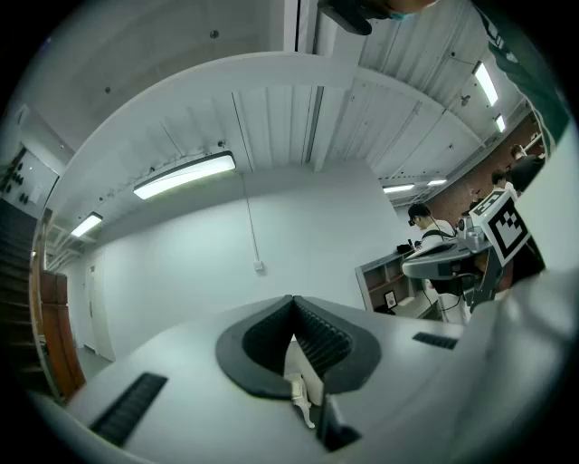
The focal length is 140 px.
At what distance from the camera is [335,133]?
56.22 inches

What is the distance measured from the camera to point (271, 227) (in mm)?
1505

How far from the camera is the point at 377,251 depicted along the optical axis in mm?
1477

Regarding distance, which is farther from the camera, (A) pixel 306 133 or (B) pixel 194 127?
(A) pixel 306 133

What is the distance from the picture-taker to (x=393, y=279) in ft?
4.128

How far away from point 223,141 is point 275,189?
801 mm

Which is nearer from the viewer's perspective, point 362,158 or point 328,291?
point 328,291

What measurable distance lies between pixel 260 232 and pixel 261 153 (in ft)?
3.098

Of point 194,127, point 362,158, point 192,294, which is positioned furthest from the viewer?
point 362,158

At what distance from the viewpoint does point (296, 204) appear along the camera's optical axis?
160.2 centimetres

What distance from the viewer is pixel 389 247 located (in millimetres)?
1498

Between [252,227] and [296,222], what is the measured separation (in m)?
0.491

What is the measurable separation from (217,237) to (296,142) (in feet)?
4.738

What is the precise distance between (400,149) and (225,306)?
339.9cm

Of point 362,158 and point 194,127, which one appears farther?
point 362,158

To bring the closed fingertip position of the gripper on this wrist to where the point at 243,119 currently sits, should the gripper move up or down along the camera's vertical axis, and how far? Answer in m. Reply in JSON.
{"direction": "up", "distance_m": 1.105}

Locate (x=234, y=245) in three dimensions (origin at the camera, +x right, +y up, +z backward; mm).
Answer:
(-609, -165, -1428)

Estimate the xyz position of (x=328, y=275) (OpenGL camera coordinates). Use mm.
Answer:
(408, -476, -1377)

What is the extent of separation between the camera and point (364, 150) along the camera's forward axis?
1.752 meters

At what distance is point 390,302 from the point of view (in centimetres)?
124.6

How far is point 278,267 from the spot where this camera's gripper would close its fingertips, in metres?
1.321

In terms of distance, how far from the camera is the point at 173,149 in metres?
1.035

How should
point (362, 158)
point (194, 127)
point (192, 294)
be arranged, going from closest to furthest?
1. point (194, 127)
2. point (192, 294)
3. point (362, 158)

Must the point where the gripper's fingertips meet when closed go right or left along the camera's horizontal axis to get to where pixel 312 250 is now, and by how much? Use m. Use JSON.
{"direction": "right", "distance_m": 0.232}

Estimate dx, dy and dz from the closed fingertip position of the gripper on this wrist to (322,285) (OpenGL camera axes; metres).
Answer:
(0.327, -0.528, -1.232)

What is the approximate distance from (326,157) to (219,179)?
1516 mm

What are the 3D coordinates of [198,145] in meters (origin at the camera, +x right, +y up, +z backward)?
(-0.953, 0.881, -1.126)
